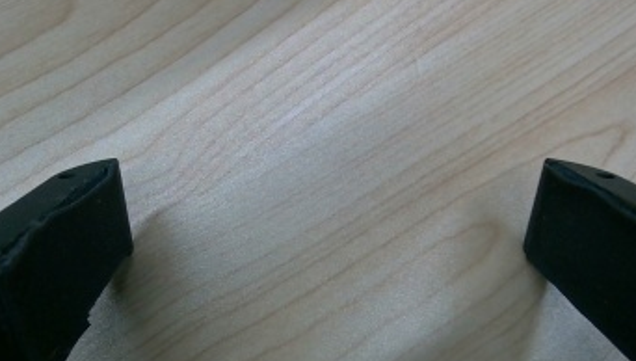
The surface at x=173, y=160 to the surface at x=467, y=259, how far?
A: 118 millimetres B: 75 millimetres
B
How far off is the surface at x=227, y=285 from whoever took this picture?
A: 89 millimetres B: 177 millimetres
A
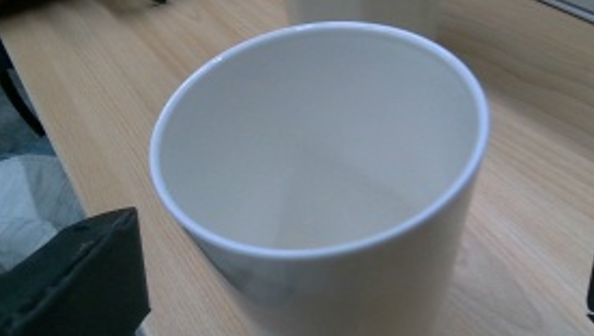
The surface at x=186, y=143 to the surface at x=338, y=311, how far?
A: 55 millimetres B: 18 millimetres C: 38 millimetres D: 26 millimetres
A
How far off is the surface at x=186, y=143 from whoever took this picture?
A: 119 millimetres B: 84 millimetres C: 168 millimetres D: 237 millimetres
A
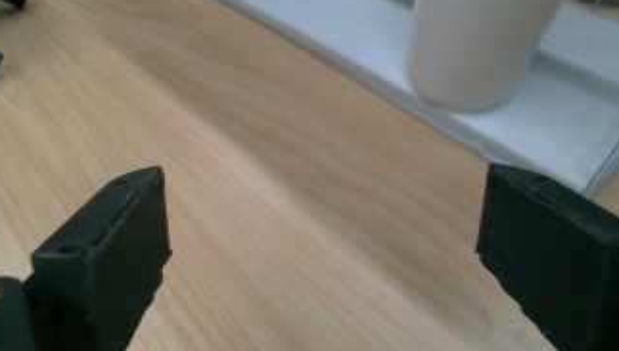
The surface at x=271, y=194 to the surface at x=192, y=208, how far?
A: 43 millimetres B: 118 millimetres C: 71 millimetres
A
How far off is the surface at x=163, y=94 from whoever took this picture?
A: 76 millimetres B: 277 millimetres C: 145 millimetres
B
